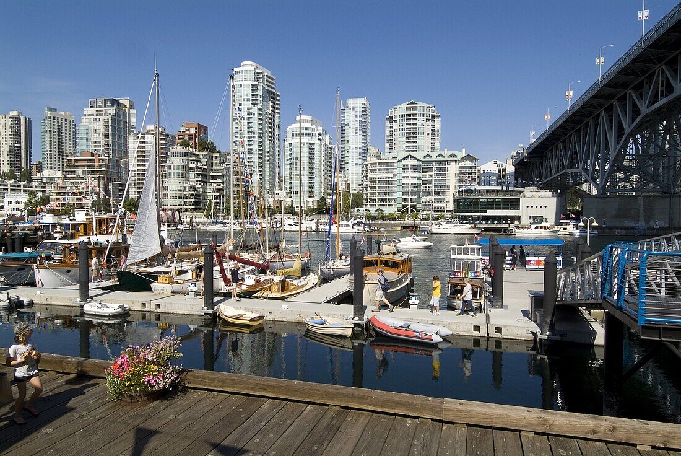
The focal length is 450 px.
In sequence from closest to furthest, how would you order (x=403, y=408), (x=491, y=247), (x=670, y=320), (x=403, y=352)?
(x=403, y=408)
(x=670, y=320)
(x=403, y=352)
(x=491, y=247)

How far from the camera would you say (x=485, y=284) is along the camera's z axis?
2742cm

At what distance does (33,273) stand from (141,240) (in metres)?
12.5

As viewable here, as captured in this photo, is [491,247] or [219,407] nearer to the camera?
[219,407]

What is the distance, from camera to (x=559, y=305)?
58.9 feet

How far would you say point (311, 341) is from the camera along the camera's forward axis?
65.2 feet

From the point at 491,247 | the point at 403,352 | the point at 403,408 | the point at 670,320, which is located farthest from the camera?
the point at 491,247

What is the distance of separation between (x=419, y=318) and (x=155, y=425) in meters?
14.9

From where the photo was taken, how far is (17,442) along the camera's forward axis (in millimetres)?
6367

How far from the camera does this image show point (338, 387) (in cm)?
734

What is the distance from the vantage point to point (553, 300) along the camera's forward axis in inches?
704

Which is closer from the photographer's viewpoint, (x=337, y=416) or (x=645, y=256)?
(x=337, y=416)

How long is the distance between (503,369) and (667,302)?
8.02 metres

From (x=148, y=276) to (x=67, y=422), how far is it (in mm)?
22846

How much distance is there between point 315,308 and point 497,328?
28.0 feet

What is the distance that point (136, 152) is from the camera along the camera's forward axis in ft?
101

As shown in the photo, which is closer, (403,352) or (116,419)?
(116,419)

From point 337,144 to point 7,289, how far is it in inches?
1077

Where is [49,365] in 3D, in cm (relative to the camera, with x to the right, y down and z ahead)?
(-570, 269, 891)

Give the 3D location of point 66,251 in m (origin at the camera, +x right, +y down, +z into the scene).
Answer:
(-19.64, 1.66, 32.56)

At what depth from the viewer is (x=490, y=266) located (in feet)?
98.7

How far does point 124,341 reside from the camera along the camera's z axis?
67.4 ft

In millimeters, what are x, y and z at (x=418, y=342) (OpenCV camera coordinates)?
(3218, 4731, 18812)
